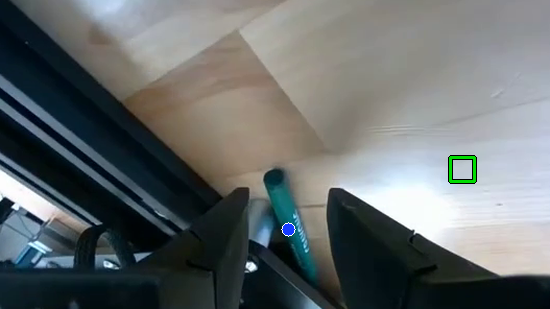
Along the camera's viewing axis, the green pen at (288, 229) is 13 centimeters out.
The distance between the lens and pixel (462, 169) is 9 centimeters.
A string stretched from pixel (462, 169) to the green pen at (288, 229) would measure 6 centimeters.
